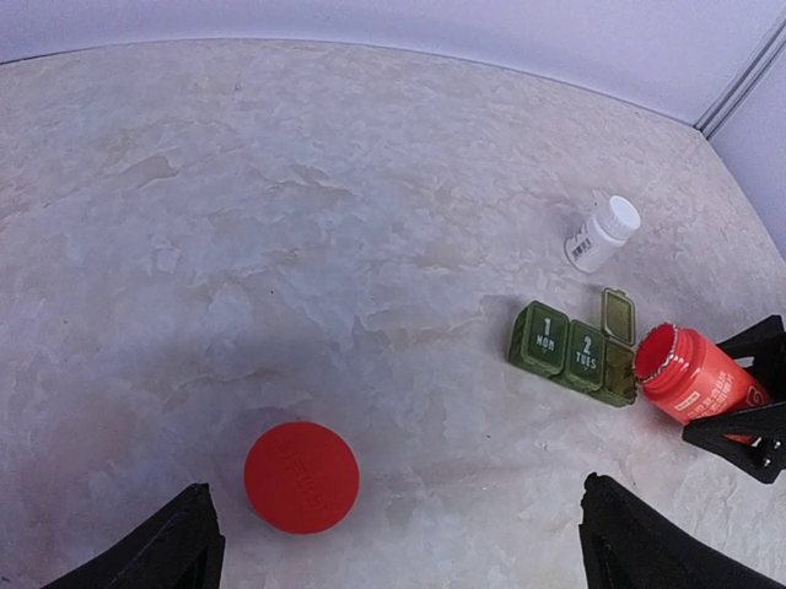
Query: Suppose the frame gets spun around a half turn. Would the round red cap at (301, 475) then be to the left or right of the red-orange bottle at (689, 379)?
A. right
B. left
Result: A.
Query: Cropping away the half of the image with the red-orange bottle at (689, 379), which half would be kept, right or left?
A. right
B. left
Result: B.
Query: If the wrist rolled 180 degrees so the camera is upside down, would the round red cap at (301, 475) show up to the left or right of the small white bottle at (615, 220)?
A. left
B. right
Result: B.
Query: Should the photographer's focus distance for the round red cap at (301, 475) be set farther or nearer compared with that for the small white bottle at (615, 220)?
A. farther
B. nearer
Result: B.
